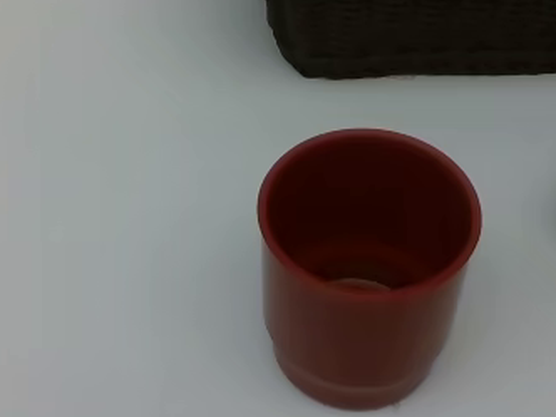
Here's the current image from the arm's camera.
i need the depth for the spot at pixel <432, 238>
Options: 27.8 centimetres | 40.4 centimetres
40.4 centimetres
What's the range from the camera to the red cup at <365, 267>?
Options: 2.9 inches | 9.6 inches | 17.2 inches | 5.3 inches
17.2 inches
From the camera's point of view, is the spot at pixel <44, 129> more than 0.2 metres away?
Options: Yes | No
Yes
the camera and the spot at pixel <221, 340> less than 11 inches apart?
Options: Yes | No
No
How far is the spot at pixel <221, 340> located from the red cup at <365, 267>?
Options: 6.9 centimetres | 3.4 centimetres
6.9 centimetres
